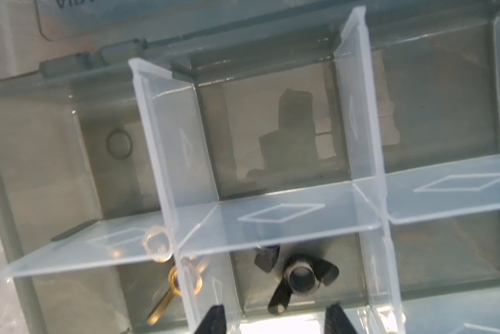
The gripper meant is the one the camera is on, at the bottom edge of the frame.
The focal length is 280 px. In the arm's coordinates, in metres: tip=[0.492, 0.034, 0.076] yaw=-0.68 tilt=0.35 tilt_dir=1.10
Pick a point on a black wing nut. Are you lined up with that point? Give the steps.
Black wing nut: at (299, 280)
Where the gripper would land: (286, 247)
Error right in the picture ~ 0.006 m
Error up in the picture ~ -0.014 m
Picture right, in the arm's axes = (cos(yaw), sin(yaw)) = (cos(-0.68), sin(-0.68)) = (0.778, -0.629)
Picture up, in the arm's axes = (-sin(yaw), cos(yaw)) = (0.629, 0.778)
Move = error right * picture right + error up * picture up = 0.006 * (0.778, -0.629) + (-0.014) * (0.629, 0.778) = (-0.004, -0.015) m
Target = tip + move = (0.492, 0.034) + (-0.004, -0.015) = (0.488, 0.019) m
Distance to move = sqrt((-0.004)**2 + (-0.015)**2) = 0.016 m
Lined up (within 0.02 m)? 0.016 < 0.02, so yes
